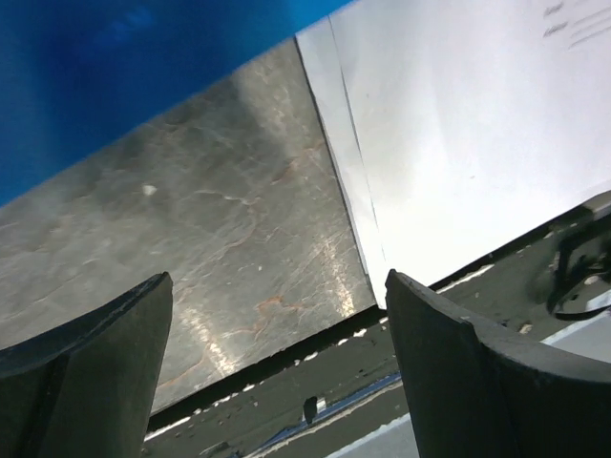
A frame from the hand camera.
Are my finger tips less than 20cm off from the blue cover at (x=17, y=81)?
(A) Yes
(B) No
A
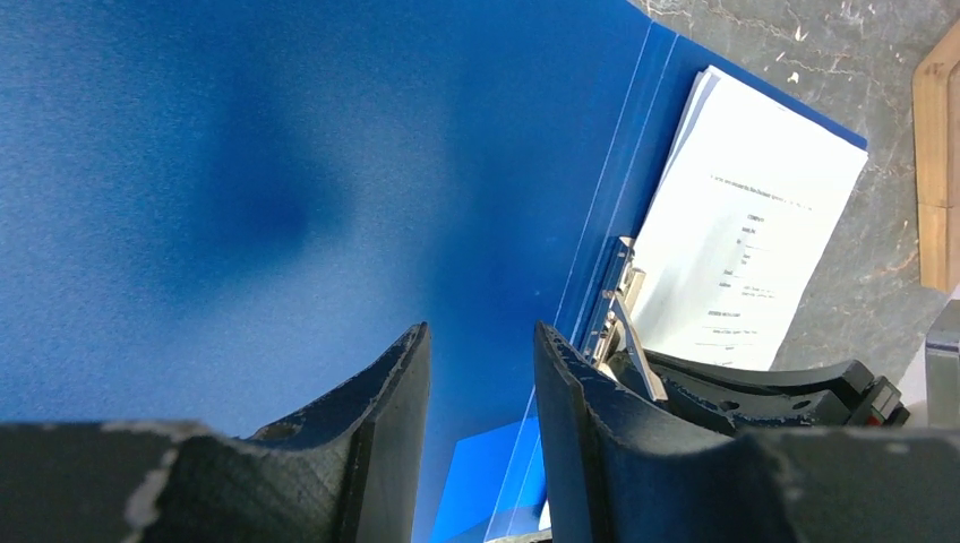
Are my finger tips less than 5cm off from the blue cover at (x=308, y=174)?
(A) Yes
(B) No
B
